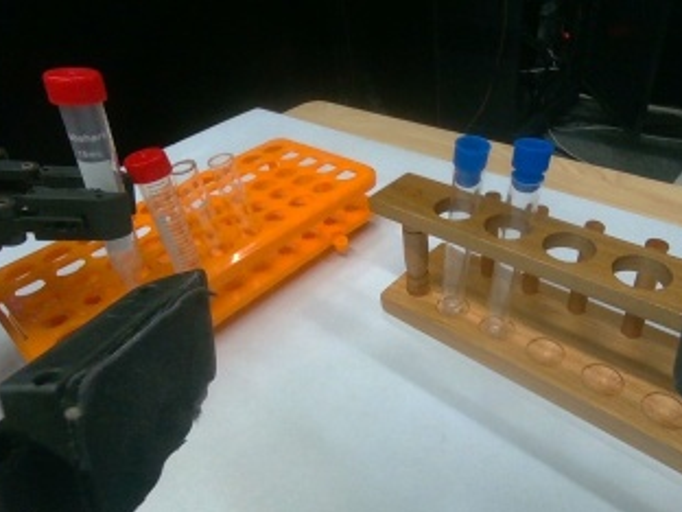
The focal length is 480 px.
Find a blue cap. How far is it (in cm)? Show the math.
Position in the image: (471, 147)
Opposite edges: (471, 136), (471, 184)
Size in pixels = 184 - 136 = 48 px
Physical size ≈ 2.2 cm
Distance = focal length * physical size / size in pixels = 480 * 2.2 / 48 = 22.0 cm
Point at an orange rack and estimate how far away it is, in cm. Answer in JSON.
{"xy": [53, 289], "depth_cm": 27.8}
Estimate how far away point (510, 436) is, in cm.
23.2
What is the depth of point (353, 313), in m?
0.31
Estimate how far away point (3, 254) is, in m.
0.40
